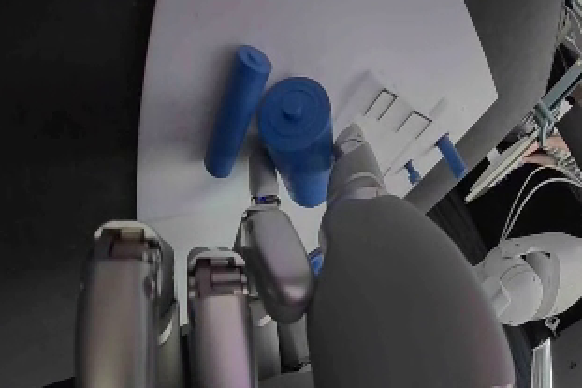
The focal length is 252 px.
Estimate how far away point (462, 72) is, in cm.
18.5
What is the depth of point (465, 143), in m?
0.390
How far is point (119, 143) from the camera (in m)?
0.085
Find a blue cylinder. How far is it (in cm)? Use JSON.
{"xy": [296, 128], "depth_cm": 10.2}
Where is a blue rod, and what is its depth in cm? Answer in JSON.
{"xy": [236, 105], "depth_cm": 8.7}
